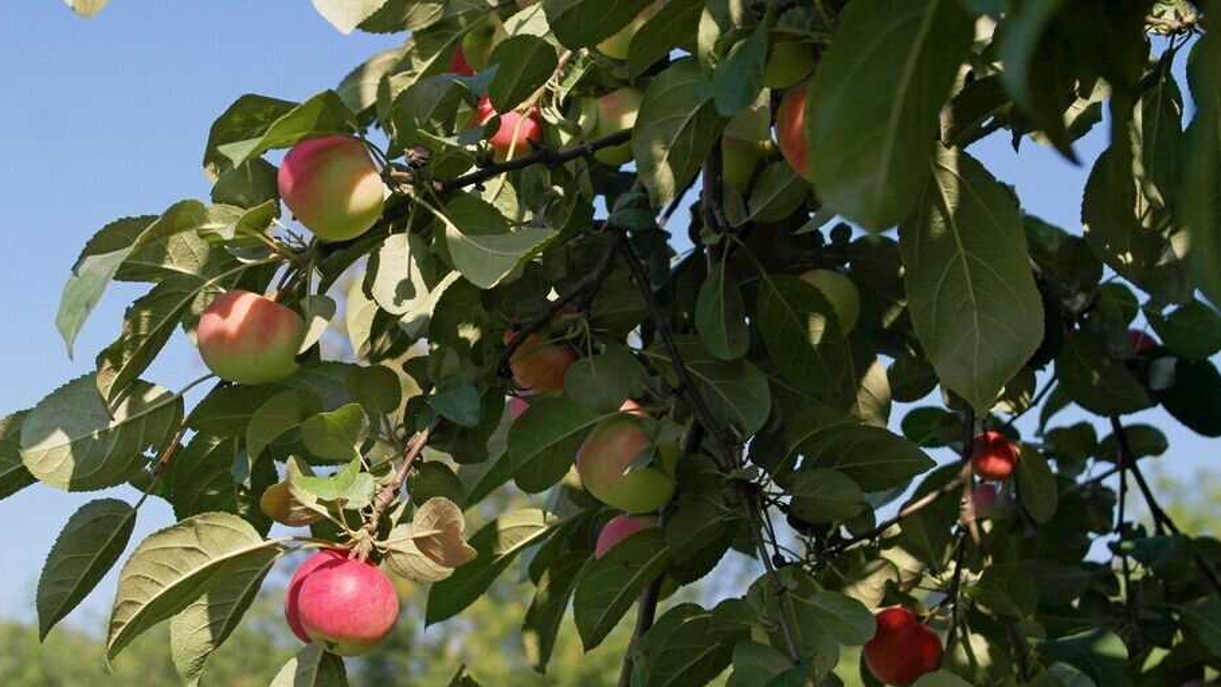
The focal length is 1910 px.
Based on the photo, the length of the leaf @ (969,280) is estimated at 0.115 m.
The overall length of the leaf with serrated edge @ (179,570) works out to 0.082 m.
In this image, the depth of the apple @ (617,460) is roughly 0.991 m.
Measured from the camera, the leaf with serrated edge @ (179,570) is 0.922 m away.
